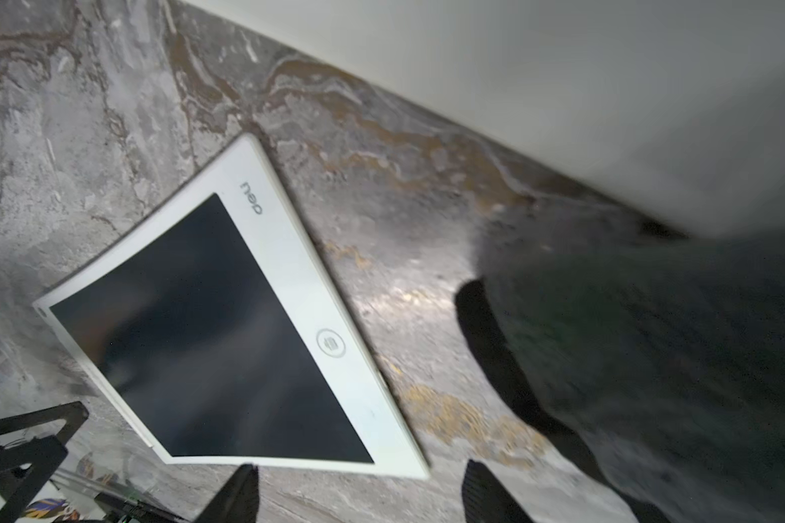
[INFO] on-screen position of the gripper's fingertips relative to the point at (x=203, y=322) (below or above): below
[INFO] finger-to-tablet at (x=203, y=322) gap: 12.3 centimetres
